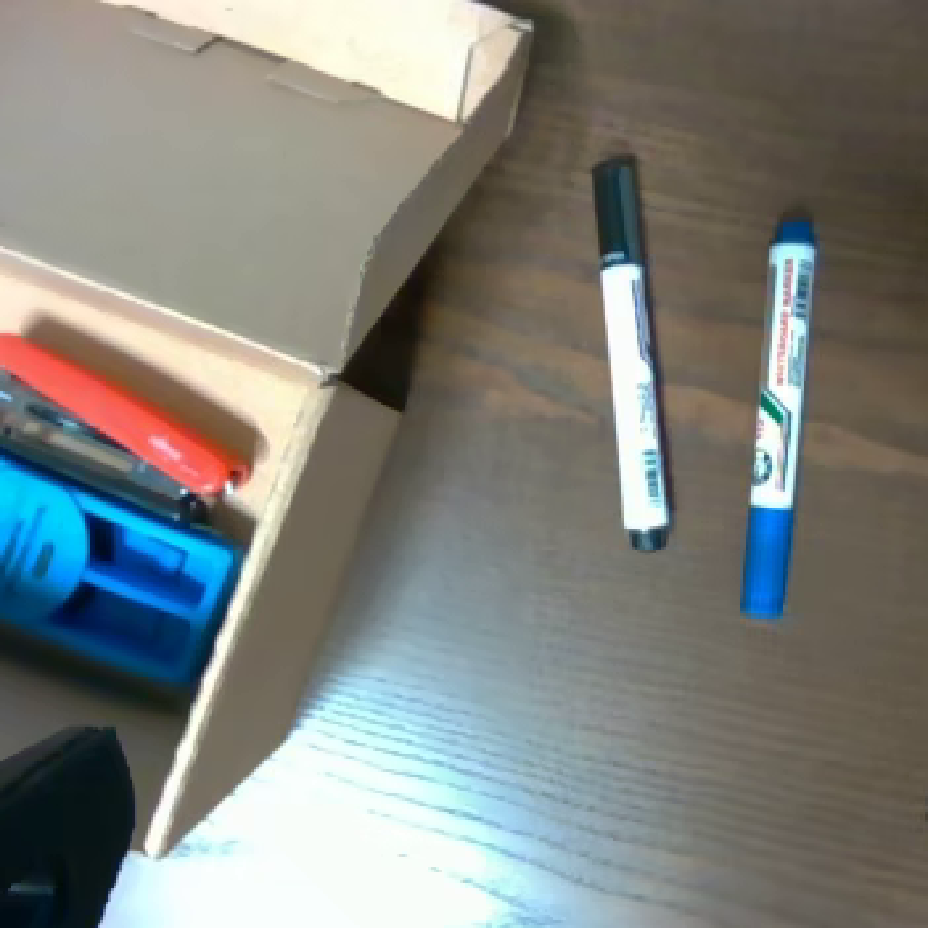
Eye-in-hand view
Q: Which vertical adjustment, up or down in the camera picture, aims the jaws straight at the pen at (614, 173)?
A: up
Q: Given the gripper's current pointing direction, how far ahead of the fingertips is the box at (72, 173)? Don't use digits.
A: nineteen centimetres
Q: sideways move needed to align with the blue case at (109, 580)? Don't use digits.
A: left: fourteen centimetres
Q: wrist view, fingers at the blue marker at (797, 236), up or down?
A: up
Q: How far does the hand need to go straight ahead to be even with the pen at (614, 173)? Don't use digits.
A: twenty-five centimetres
